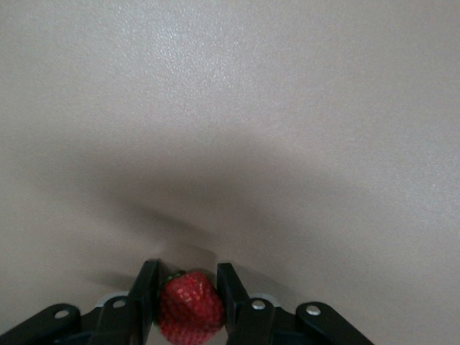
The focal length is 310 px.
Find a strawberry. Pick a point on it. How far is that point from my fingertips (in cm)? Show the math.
Where the fingertips would meet: at (188, 279), depth ≈ 16.4 cm
Strawberry: at (191, 312), depth ≈ 13.4 cm
Ahead = object depth - fingertip depth = 13.4 - 16.4 = -3.0 cm
Right of the fingertips ≈ 0.3 cm
Down from the fingertips ≈ 0.3 cm
Total distance = sqrt(ahead^2 + right^2 + down^2) = sqrt((-3.0)^2 + 0.3^2 + 0.3^2) = 3.0 cm
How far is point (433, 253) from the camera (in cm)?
15.9
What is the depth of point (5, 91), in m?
0.140
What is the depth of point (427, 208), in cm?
15.5
